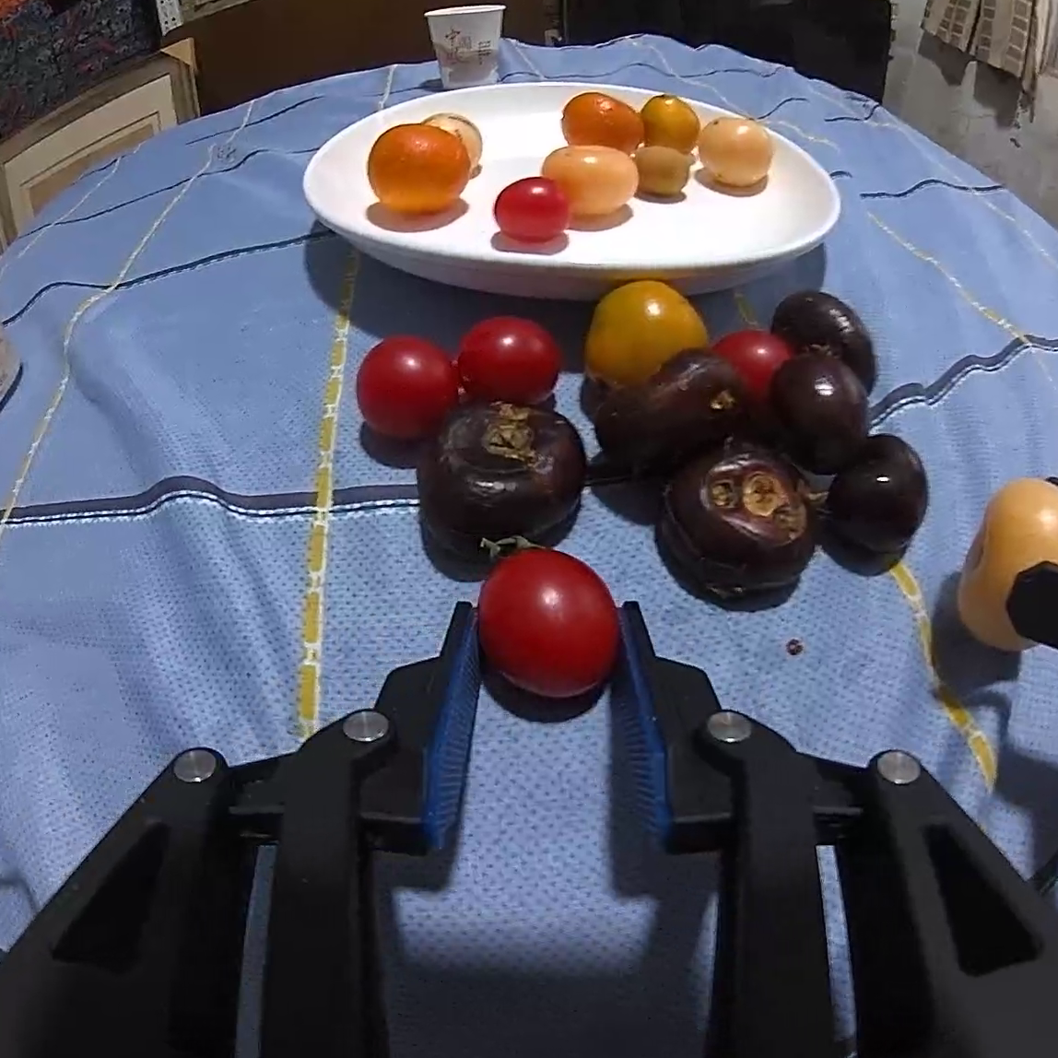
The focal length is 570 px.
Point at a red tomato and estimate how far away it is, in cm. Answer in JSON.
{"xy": [549, 632], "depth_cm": 10.6}
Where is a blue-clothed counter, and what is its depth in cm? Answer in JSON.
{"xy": [93, 575], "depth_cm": 13.6}
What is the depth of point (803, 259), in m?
0.233
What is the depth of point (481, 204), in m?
0.249
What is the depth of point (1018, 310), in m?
0.219
